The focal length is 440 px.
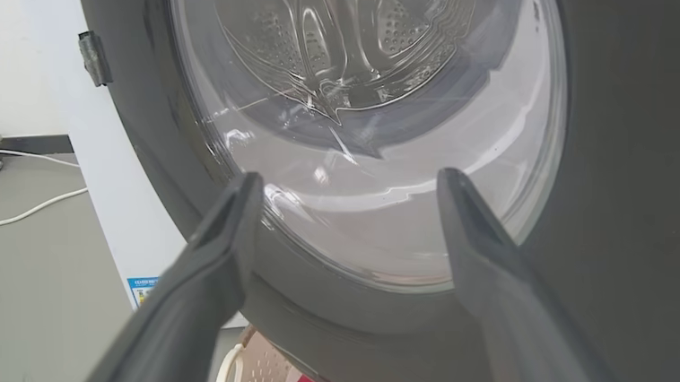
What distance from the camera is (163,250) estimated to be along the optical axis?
1.844ft

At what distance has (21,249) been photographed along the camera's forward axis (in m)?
0.857

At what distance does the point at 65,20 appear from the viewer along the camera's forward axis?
1.276 ft

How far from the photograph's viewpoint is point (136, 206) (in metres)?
0.520

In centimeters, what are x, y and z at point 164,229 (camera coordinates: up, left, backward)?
(-4.5, 20.8, -54.2)

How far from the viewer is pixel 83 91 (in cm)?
43.1

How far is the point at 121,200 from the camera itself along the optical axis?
0.513 meters

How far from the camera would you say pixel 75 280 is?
78.9cm

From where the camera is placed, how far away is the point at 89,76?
420mm

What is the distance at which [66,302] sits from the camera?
0.752m

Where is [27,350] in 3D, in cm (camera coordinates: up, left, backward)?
(-23.3, 45.8, -68.1)

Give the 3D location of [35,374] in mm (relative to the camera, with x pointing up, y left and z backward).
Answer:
(-256, 425, -650)
